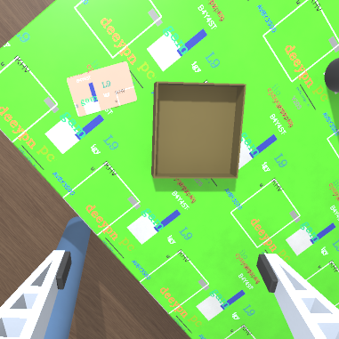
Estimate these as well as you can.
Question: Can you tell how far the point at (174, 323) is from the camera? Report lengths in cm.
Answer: ~122 cm

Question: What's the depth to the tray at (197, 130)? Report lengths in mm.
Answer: ~443 mm

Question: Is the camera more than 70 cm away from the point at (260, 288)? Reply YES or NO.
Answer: NO

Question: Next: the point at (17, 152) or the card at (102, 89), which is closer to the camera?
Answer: the card at (102, 89)

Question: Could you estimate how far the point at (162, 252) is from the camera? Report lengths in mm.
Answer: ~472 mm

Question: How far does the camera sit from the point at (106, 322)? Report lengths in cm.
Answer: ~117 cm

